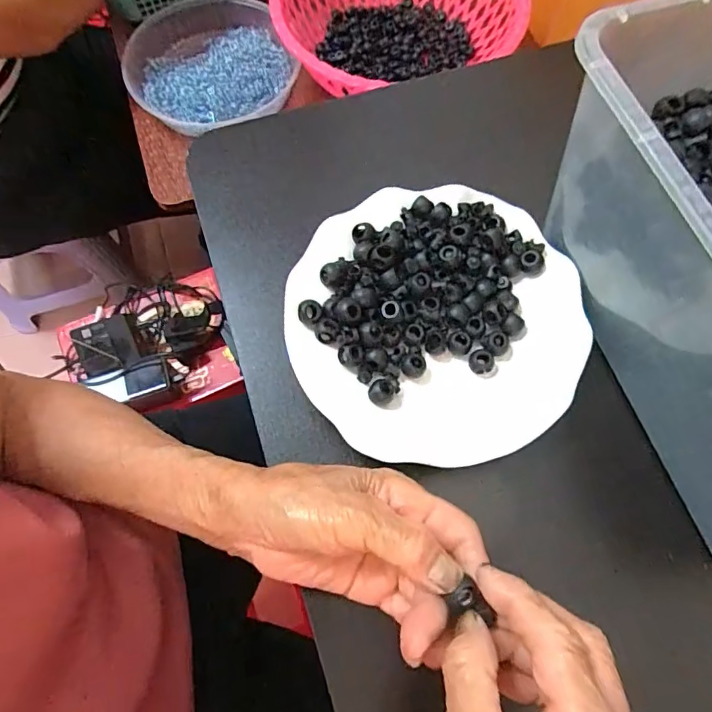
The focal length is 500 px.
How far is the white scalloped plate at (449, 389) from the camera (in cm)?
31.9
